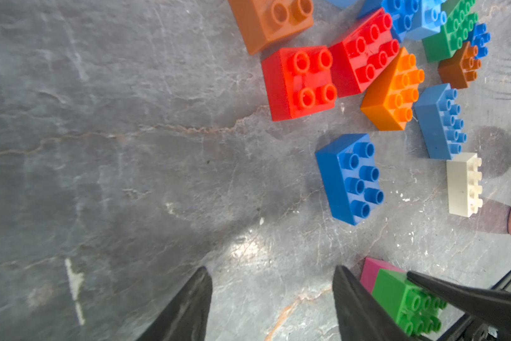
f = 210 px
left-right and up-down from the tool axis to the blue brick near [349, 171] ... right 5 cm; up 2 cm
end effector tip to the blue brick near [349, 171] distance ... 7 cm
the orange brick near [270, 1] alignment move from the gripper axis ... left 0 cm; up 10 cm
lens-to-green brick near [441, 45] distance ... 20 cm
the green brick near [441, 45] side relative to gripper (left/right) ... right
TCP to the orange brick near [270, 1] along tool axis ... 5 cm
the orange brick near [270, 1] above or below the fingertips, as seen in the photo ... above
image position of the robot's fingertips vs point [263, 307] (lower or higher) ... higher
